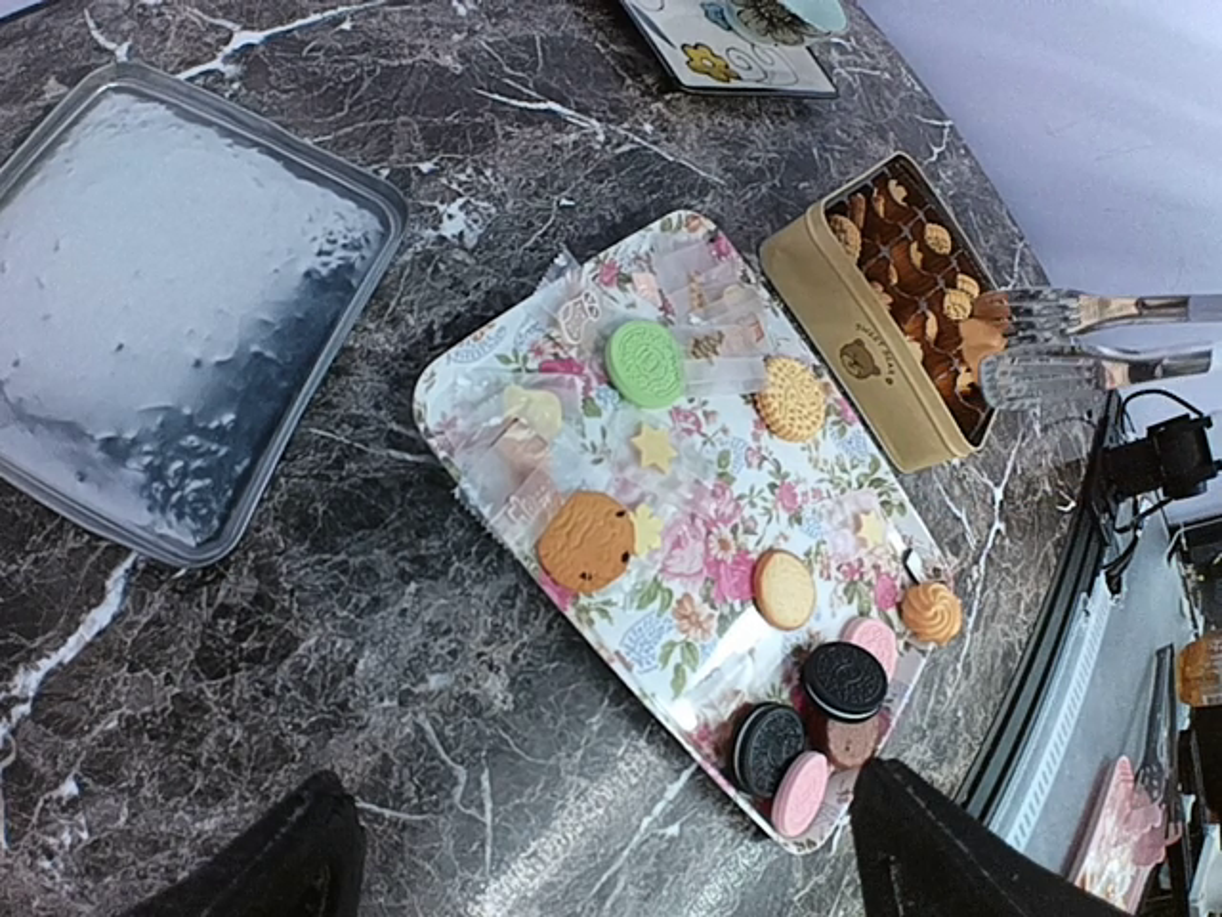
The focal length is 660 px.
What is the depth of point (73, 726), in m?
0.17
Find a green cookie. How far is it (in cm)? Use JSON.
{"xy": [642, 354], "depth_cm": 30.7}
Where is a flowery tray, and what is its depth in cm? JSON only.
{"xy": [680, 631], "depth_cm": 28.7}
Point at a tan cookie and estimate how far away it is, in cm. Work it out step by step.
Location: (587, 543)
Endpoints: (559, 584), (619, 505)
Apparent span = √((619 − 559)² + (584 − 505)²) = 99 px
Physical span ≈ 4.2 cm
Distance from the camera = focal length × physical span ÷ apparent span = 660 × 4.2 ÷ 99 = 28.0 cm
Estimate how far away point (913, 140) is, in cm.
57.6
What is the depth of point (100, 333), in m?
0.20
